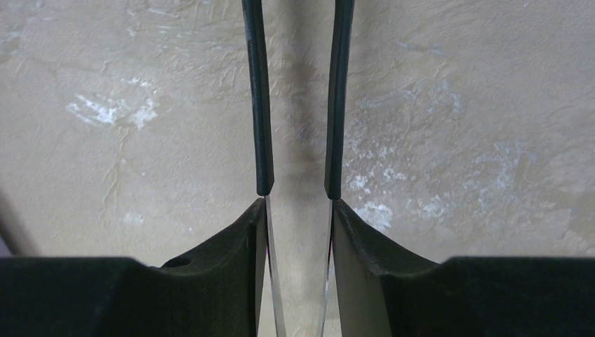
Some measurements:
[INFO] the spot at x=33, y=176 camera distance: 16.7 cm
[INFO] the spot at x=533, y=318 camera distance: 3.0 cm
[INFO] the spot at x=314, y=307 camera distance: 20.0 cm
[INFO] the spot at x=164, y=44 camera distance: 14.7 cm
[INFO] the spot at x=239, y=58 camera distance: 15.0 cm
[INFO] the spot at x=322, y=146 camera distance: 16.5 cm
